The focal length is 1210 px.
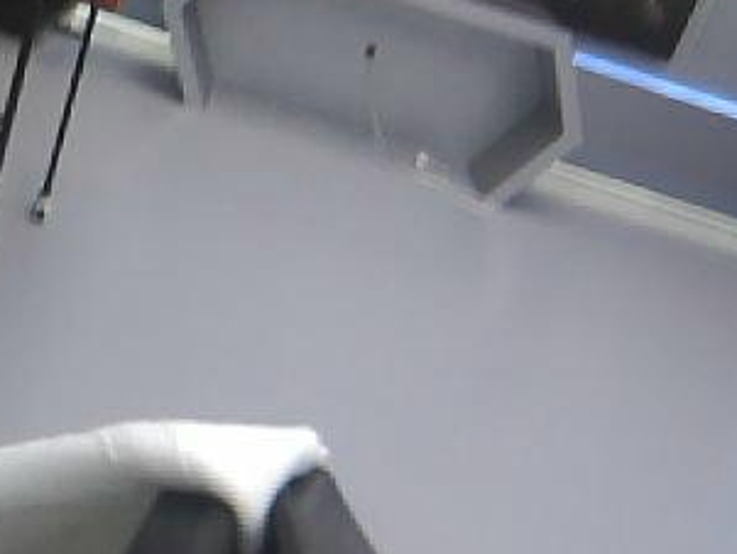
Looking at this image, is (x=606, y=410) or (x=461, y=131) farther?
(x=461, y=131)

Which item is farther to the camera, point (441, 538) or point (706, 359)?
point (706, 359)

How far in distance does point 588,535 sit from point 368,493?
1.852ft

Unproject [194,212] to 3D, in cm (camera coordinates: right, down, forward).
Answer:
(-59.1, -22.1, 408.2)

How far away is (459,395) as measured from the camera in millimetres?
3466

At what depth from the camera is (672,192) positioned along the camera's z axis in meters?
5.78

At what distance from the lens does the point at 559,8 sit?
5448 mm

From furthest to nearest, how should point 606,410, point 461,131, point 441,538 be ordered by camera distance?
point 461,131, point 606,410, point 441,538

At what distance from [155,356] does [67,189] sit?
3.423 ft

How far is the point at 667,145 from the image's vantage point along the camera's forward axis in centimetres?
568.6

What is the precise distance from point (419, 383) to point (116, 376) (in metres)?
0.92

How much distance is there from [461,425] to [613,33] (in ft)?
9.08

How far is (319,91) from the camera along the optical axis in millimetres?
5421

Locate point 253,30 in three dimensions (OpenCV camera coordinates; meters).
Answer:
(-0.510, -1.097, 5.329)

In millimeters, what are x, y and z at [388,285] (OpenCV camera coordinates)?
(63, 28, 4036)

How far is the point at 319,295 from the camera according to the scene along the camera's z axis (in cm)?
378.6

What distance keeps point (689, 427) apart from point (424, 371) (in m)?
0.86

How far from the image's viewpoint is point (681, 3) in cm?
542.8

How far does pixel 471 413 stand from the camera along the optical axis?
3.40 metres

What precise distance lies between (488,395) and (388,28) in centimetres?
231.2

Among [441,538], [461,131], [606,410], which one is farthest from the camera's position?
[461,131]

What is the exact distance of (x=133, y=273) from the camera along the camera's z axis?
11.463 ft
